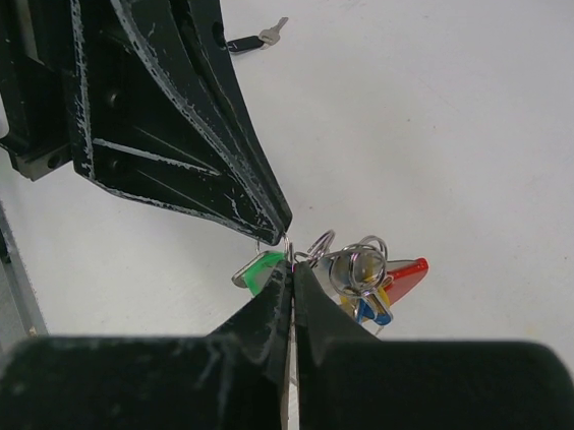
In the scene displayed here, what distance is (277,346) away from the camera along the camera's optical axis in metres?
0.074

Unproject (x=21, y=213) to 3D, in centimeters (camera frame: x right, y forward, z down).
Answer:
(-26.6, 40.1, -0.1)

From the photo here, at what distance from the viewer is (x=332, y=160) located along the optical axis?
396 mm

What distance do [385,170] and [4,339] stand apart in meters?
0.374

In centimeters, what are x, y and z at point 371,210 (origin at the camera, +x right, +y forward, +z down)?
(7.9, 36.6, -0.4)

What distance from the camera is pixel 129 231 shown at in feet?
1.246

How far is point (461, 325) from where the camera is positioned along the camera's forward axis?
0.310 metres

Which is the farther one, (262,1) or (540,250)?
(262,1)

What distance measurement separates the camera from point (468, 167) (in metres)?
0.379

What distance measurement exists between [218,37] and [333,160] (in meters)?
0.260

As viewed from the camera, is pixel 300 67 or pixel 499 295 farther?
pixel 300 67

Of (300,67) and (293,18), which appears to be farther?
(293,18)

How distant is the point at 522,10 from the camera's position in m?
0.473

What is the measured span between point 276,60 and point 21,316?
37.0 centimetres

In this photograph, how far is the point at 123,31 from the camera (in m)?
0.127

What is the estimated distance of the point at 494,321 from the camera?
1.016 ft

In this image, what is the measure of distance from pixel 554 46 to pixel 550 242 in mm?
252
